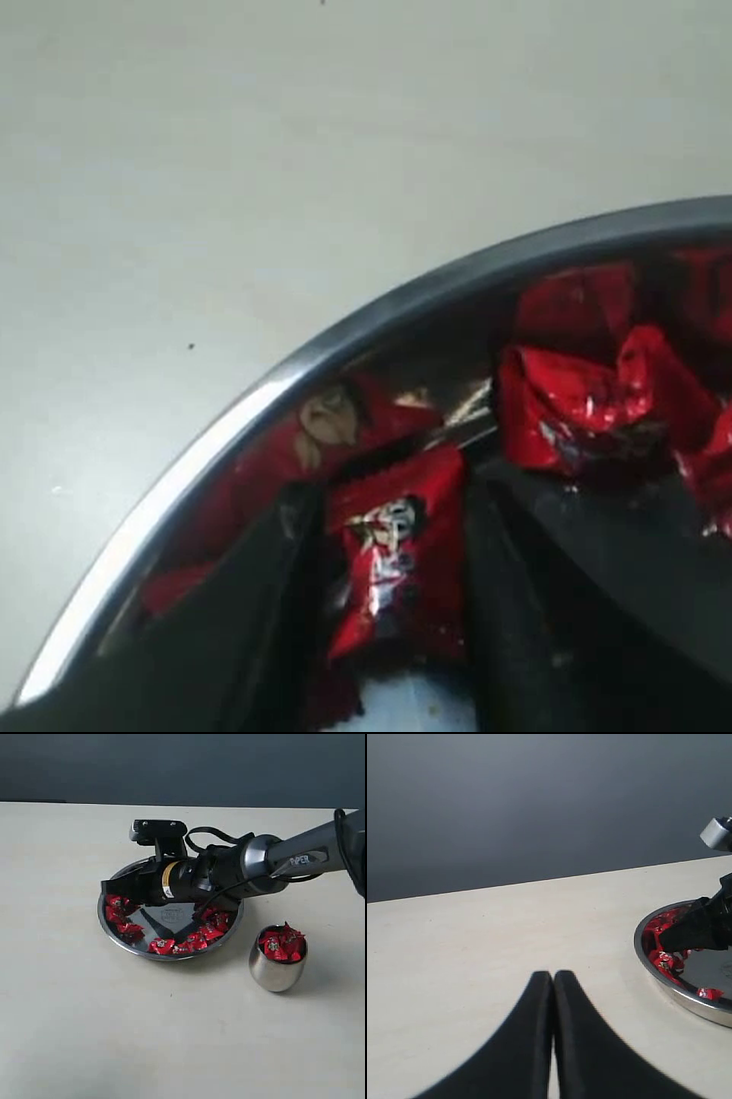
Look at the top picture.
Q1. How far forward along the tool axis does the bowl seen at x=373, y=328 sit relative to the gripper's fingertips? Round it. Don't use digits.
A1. three centimetres

